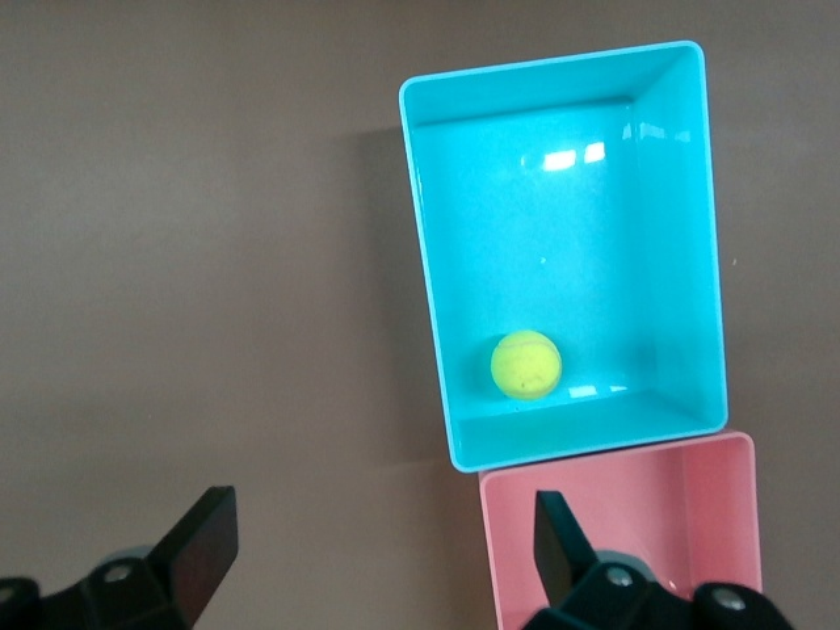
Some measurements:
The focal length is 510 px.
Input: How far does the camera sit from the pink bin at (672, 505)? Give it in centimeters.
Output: 53.3 centimeters
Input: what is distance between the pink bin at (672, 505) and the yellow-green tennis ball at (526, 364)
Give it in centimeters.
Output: 24.5 centimeters
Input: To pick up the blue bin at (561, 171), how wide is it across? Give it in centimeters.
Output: 25.5 centimeters
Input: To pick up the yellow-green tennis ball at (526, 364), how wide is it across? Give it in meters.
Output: 0.063 meters
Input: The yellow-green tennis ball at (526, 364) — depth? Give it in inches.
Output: 17.9 inches
